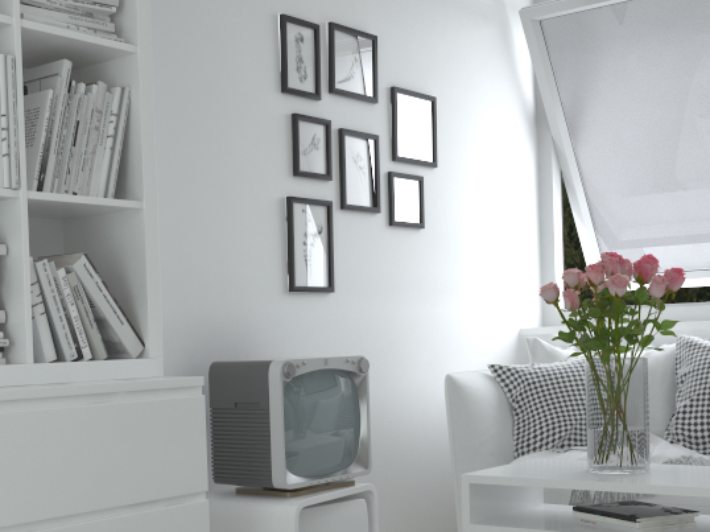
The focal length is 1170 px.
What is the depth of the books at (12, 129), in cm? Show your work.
Opposite edges: (10, 55), (17, 189)
True size ≈ 29.9 cm
Apparent size = √((17 − 10)² + (189 − 55)²) = 134 px
Depth = focal length × true size ÷ apparent size = 1170 × 29.9 ÷ 134 = 261.1 cm
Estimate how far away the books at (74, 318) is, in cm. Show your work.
Opposite edges: (58, 267), (89, 360)
True size ≈ 23.0 cm
Apparent size = √((89 − 58)² + (360 − 267)²) = 98 px
Depth = focal length × true size ÷ apparent size = 1170 × 23.0 ÷ 98 = 274.6 cm
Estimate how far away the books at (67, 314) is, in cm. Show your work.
Opposite edges: (52, 261), (73, 360)
True size ≈ 23.8 cm
Apparent size = √((73 − 52)² + (360 − 261)²) = 101 px
Depth = focal length × true size ÷ apparent size = 1170 × 23.8 ÷ 101 = 275.7 cm
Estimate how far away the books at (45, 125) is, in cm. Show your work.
Opposite edges: (50, 62), (49, 189)
True size ≈ 29.9 cm
Apparent size = √((50 − 49)² + (189 − 62)²) = 127 px
Depth = focal length × true size ÷ apparent size = 1170 × 29.9 ÷ 127 = 275.5 cm
